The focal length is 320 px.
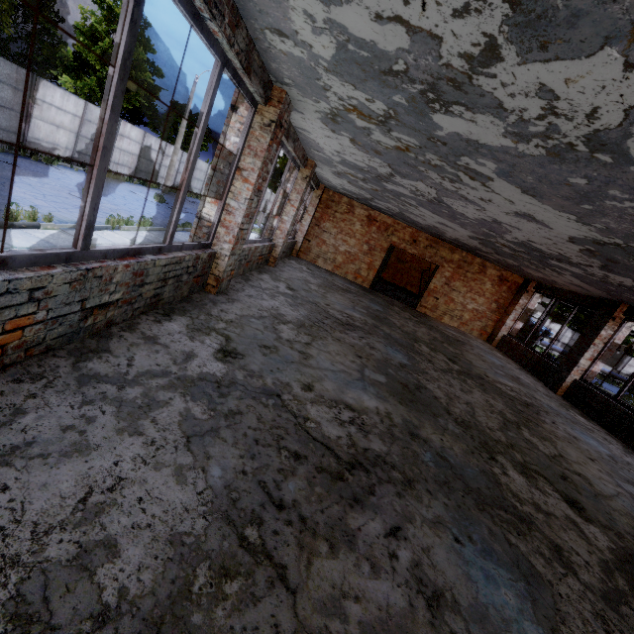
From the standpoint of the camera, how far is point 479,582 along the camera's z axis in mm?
2209

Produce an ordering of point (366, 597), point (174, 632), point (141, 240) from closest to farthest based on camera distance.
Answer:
point (174, 632) → point (366, 597) → point (141, 240)

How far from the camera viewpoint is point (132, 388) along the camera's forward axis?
99.5 inches

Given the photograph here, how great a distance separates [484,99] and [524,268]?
1035 cm

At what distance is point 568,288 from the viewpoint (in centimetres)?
1114

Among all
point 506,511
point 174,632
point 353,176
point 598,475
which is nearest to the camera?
point 174,632

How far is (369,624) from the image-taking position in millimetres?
1674

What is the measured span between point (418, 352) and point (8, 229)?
9.86 meters

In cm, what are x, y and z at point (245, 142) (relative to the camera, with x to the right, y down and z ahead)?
(-105, -256, 464)

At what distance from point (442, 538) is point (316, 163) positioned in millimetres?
9075

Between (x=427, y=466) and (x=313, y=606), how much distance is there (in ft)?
6.55

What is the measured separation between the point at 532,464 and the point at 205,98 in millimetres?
6103

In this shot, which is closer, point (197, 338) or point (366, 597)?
point (366, 597)

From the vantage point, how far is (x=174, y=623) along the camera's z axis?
1.36 m

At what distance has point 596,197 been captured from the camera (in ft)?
11.3

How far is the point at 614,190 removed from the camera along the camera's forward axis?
3141mm

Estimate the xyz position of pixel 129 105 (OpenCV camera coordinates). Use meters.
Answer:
(-12.94, -14.58, 21.86)

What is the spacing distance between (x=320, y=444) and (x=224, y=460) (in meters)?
0.93

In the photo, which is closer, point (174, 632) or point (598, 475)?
point (174, 632)

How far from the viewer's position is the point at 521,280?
551 inches

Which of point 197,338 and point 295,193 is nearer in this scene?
point 197,338

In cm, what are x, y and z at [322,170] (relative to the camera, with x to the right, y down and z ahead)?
(17, -453, 982)

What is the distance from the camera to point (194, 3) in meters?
2.54
